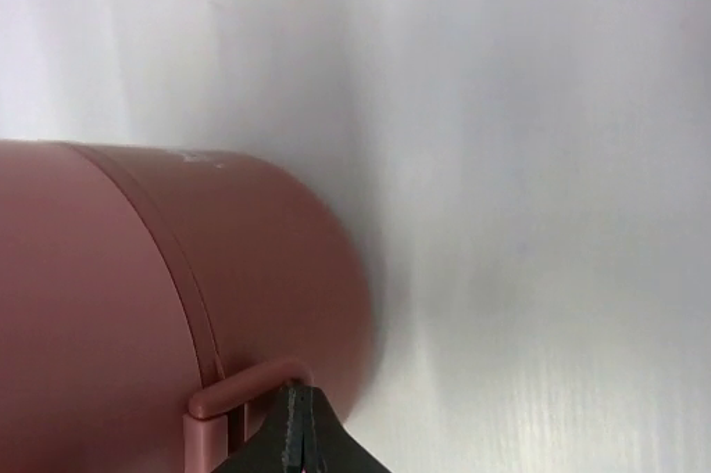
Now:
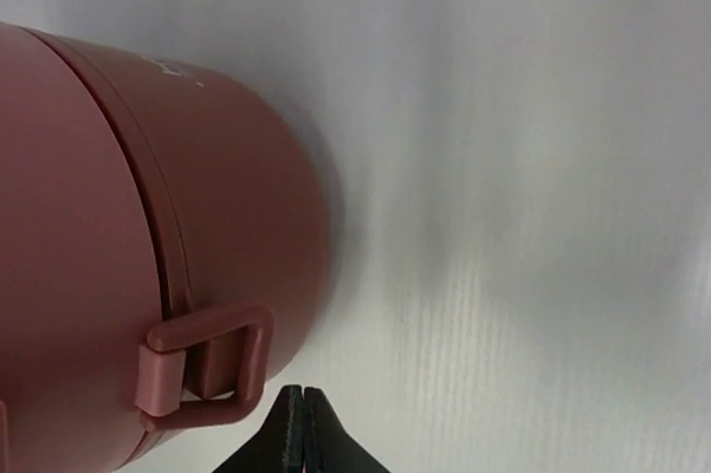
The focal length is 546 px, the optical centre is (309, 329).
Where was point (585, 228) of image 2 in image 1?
[444, 223]
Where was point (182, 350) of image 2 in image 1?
moved
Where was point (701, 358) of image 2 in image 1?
[557, 327]
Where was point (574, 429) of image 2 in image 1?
[472, 411]
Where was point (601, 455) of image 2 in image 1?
[498, 433]
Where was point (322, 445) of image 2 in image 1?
on the gripper
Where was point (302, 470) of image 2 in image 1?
on the gripper
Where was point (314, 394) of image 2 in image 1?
on the gripper
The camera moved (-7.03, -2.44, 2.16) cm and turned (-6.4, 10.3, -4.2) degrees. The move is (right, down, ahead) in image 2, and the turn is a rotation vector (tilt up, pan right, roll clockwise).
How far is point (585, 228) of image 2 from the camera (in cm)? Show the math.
Match in image 1: (444, 223)
Lens distortion: small
Without the rotation = (444, 223) rotated by (6.4, -10.3, 4.2) degrees = (355, 169)
Disparity in x = 355 - 585 = -230 px
Pixels from centre = 355 - 309 = 46 px
Depth = (focal length * move right - pixels from centre * move ahead) / disparity = (546 * (-7.03) - 46 * 2.16) / (-230) = (-3838.38 - 99.36) / (-230) = -3937.74 / (-230) = 17.1 cm
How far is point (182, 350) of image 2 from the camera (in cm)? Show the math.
Match in image 1: it moved, so can't triangulate
Depth by eye ≈ 13.5 cm
